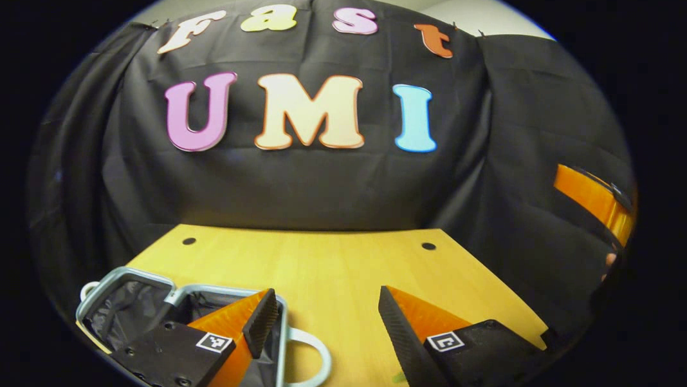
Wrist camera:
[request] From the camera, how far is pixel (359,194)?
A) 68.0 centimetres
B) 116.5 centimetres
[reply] A
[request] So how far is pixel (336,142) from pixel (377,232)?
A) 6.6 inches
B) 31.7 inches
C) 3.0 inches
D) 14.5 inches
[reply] D
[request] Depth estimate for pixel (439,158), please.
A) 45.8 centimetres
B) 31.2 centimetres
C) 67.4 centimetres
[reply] C
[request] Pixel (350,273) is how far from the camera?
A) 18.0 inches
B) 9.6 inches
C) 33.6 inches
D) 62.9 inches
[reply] A
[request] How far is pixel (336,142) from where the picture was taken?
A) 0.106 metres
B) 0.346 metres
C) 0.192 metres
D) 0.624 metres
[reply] D
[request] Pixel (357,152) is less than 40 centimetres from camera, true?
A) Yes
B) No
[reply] B
